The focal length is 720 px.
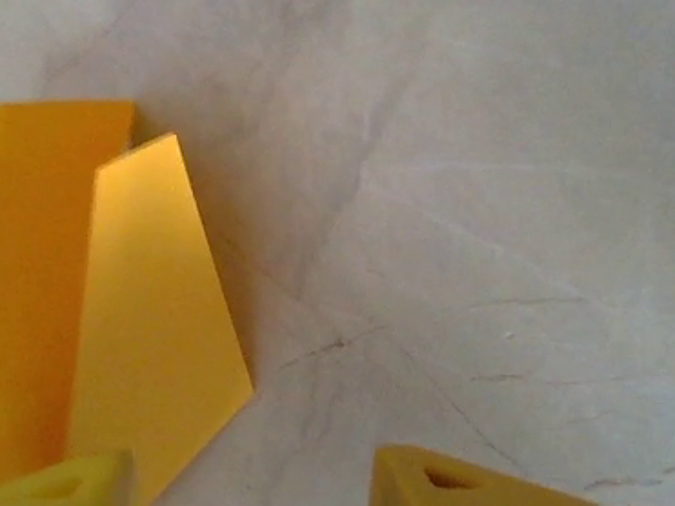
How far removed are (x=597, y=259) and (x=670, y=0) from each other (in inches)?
1.94

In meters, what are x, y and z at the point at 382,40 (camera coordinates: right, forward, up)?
(0.010, 0.161, 0.048)

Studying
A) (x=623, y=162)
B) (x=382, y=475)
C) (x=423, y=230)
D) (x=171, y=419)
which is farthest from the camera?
(x=171, y=419)

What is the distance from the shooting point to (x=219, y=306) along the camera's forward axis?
0.191 m

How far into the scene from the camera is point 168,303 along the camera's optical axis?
17.4 cm

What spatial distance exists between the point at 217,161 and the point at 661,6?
4.40 inches

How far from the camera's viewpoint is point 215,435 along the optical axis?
22.2cm

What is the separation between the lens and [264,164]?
0.614 feet

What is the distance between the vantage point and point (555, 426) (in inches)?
6.40

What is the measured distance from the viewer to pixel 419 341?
0.176m

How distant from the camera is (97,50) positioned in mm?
210

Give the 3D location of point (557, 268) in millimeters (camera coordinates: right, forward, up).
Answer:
(45, 154, -3)

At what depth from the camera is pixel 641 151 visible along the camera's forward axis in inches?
5.51

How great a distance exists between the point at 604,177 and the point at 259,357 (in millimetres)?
105

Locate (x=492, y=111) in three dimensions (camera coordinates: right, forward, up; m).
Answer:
(0.032, 0.152, 0.029)

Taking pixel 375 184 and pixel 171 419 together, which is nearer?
pixel 375 184

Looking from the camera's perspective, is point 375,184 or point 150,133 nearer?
point 375,184

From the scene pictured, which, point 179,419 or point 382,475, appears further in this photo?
point 179,419

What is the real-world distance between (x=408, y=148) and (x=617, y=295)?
0.053 metres

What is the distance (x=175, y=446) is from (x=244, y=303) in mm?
45

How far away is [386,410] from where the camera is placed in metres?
0.185

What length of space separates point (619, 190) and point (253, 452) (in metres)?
0.128

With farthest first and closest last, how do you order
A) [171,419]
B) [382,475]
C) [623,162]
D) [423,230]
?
[171,419] > [423,230] > [623,162] > [382,475]
